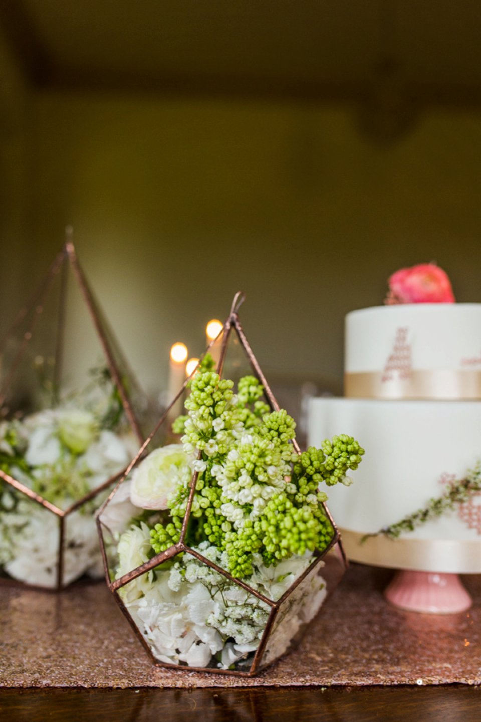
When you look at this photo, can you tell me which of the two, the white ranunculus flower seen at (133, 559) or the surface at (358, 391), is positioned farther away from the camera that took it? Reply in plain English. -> Between the white ranunculus flower seen at (133, 559) and the surface at (358, 391), the one lying at greater depth is the surface at (358, 391).
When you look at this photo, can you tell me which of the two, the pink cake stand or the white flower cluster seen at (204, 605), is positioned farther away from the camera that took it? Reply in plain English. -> Between the pink cake stand and the white flower cluster seen at (204, 605), the one lying at greater depth is the pink cake stand.
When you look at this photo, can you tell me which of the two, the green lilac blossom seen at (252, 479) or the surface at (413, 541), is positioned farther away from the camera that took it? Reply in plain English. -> Between the green lilac blossom seen at (252, 479) and the surface at (413, 541), the one lying at greater depth is the surface at (413, 541).
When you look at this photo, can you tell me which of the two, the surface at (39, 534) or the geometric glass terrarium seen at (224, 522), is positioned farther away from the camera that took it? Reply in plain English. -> Between the surface at (39, 534) and the geometric glass terrarium seen at (224, 522), the one lying at greater depth is the surface at (39, 534).
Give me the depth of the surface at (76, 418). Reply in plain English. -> From where the picture was taken, the surface at (76, 418) is about 801 mm away.
